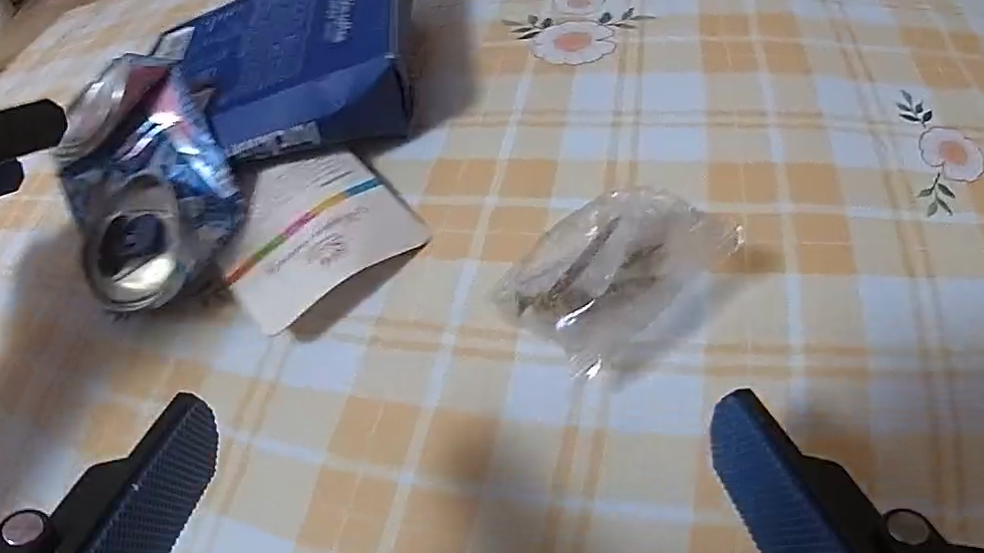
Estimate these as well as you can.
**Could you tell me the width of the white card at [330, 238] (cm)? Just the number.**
7.0

